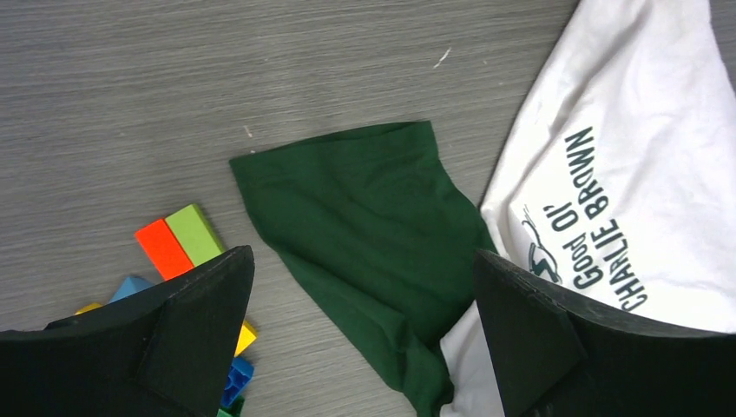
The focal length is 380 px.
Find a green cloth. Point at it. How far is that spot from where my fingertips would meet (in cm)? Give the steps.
Where the fingertips would meet: at (359, 256), depth ≈ 14.9 cm
Green cloth: at (364, 208), depth ≈ 33.3 cm
Ahead = object depth - fingertip depth = 33.3 - 14.9 = 18.4 cm
Right of the fingertips ≈ 0.1 cm
Down from the fingertips ≈ -1.9 cm
Straight-line distance = √(ahead² + right² + down²) = √(18.4² + 0.1² + (-1.9)²) = 18.5 cm
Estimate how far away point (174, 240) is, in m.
0.305
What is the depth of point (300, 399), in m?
0.341
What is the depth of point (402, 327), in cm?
33.3
